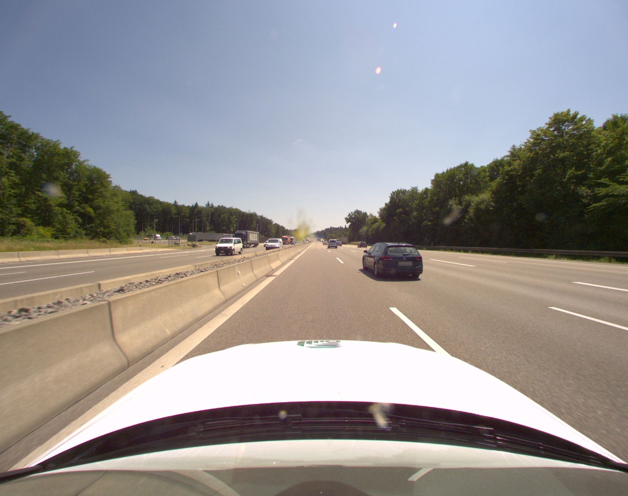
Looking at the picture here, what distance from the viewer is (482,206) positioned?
3618 cm

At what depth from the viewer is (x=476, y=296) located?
7.24 m

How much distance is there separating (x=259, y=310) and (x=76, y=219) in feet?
272

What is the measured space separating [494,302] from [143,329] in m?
7.37

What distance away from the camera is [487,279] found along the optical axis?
10.4 meters

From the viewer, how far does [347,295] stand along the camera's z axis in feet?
24.6

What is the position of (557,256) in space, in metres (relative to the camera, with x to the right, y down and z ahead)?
(20.24, 0.71, 22.12)

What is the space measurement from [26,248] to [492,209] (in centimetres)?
5177

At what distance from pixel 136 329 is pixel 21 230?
62027 millimetres

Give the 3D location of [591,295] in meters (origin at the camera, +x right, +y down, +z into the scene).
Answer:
(7.54, 1.26, 7.28)

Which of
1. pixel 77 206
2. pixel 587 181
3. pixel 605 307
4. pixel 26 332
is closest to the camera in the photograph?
pixel 26 332

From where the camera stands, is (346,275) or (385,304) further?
(346,275)

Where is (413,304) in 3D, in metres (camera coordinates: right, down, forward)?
(2.34, 1.33, 6.37)

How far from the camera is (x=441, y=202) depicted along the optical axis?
173 ft

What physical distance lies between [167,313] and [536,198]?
1408 inches

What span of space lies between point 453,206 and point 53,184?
266 feet

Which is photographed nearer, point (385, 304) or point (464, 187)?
point (385, 304)

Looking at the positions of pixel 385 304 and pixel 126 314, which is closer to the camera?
pixel 126 314

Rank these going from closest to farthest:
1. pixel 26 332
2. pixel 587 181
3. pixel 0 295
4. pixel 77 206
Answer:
pixel 26 332
pixel 0 295
pixel 587 181
pixel 77 206

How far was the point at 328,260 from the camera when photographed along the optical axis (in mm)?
20592

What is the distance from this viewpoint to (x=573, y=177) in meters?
25.1

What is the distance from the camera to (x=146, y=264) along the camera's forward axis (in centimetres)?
1880

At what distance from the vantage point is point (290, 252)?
24.9 metres
